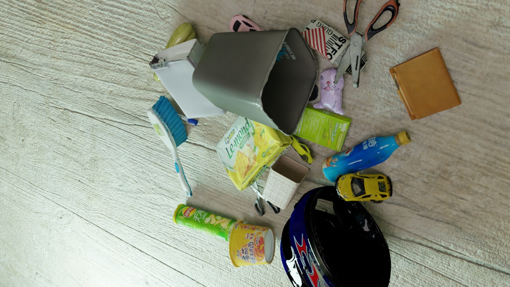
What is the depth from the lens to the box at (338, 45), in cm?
83.6
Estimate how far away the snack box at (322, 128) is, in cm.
93.1
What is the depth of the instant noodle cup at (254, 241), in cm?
112.1
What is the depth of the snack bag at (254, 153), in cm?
99.0
